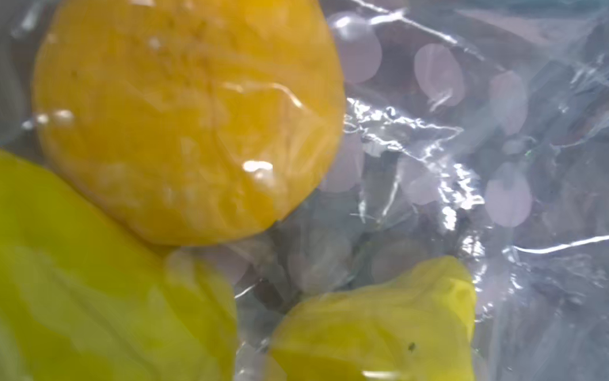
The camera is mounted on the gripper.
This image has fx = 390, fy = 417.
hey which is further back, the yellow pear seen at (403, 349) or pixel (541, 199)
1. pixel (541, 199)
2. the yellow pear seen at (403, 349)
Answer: 1.
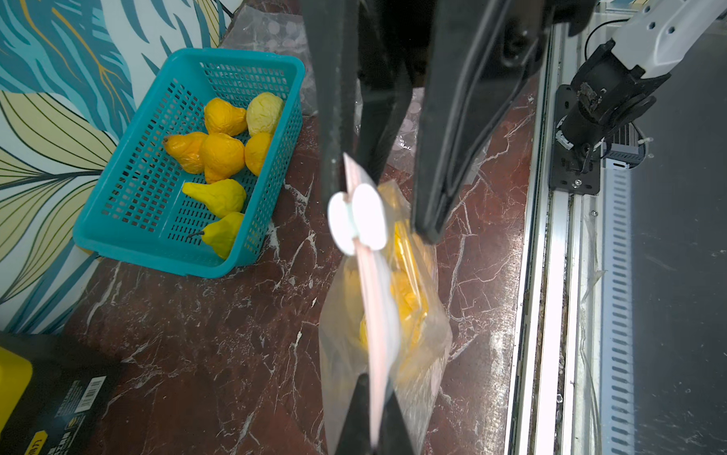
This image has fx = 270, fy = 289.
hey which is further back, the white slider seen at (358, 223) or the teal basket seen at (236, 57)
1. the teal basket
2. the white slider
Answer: 1.
